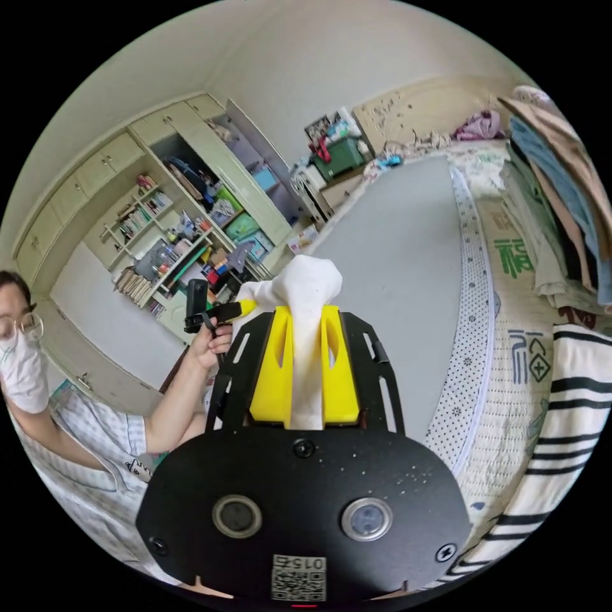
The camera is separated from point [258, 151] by 2.1 m.
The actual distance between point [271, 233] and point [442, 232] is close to 2.5 m.
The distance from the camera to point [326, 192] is 1.7 m.
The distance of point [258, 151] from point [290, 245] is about 1.7 m.
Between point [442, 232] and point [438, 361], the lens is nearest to point [438, 361].
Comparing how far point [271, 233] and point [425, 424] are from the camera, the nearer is point [425, 424].
